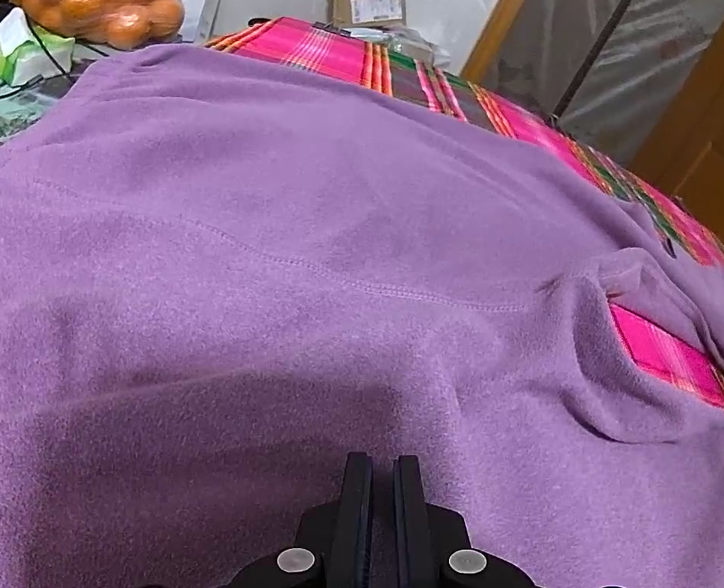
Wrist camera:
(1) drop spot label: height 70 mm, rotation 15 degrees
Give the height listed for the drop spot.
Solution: The height listed for the drop spot is 70 mm.
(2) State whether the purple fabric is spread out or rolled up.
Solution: Spread out, with some wrinkles
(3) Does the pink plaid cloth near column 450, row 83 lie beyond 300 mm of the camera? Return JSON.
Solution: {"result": true}
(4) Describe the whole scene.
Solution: A large purple fleece item is spread over a surface covered in bright pink plaid cloth, with a black two-fingered gripper at the bottom of the view. Some round orange items sit in the upper left corner, next to something green and white. Brown wooden parts and clear plastic sheeting are visible in the background.
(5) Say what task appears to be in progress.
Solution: The gripper seems to be handling a piece of fabric laid out on a surface, perhaps to fold or straighten it.
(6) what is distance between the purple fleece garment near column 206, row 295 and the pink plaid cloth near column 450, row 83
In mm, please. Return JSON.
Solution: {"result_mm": 494}
